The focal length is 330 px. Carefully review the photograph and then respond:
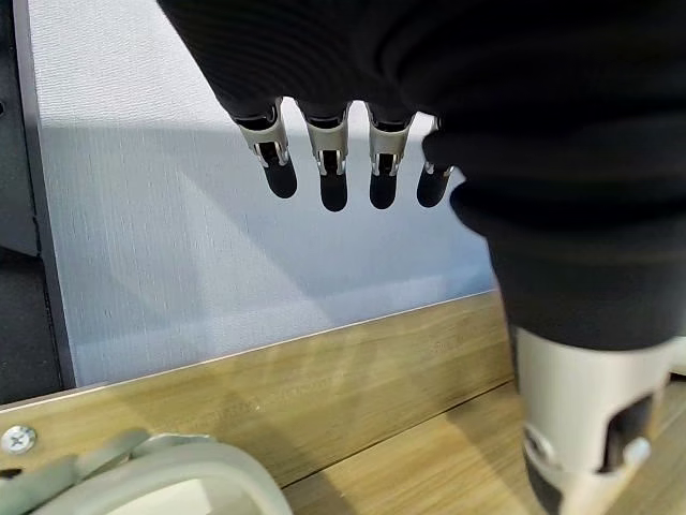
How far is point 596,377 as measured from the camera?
61mm

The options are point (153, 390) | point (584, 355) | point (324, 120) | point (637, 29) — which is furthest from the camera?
point (153, 390)

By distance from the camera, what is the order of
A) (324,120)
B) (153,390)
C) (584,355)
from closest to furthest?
(584,355), (324,120), (153,390)

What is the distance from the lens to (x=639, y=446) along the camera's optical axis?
0.066 meters

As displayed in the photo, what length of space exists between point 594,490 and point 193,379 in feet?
0.653

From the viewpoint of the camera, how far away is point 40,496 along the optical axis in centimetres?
14.3

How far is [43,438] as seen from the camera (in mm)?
160

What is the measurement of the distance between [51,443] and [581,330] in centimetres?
22.3

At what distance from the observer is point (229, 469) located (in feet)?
0.553

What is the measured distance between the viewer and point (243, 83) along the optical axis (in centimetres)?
7.6

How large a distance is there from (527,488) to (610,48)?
30.1 cm

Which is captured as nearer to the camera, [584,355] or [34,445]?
[584,355]

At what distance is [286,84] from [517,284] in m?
0.064

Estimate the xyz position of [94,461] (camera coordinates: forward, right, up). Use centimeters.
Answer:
(16.7, -12.7, -9.2)

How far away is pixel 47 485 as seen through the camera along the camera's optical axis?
0.488 ft

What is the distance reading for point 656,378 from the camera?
0.060m

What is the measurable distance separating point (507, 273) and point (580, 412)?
3.1 centimetres

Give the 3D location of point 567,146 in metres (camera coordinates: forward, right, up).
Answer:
(0.045, 0.029, 0.018)

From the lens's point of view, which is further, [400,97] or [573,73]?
[400,97]

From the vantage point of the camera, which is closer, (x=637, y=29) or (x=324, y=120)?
(x=637, y=29)

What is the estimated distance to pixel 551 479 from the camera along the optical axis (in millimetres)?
75

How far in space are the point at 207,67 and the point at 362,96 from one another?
3.4 cm

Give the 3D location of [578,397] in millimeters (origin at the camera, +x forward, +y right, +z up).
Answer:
(64, 43, -23)
